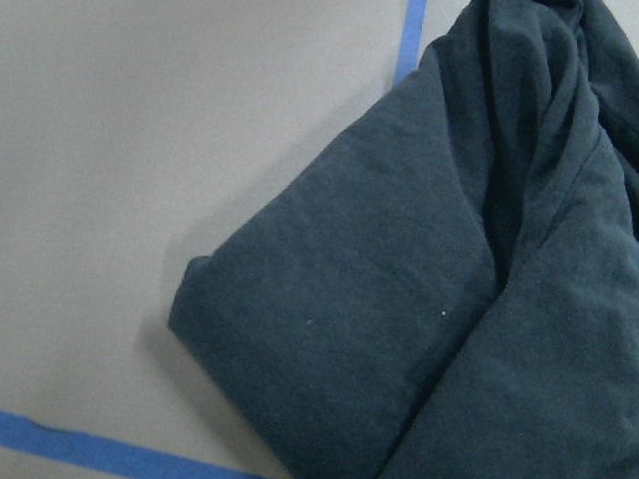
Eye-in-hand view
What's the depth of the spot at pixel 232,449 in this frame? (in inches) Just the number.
7.4

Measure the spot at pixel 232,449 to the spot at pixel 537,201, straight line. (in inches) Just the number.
5.4

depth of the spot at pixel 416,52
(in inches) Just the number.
11.7

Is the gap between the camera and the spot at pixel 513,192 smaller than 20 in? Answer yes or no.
yes

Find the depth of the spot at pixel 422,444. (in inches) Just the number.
6.7

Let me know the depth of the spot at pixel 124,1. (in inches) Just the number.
10.4

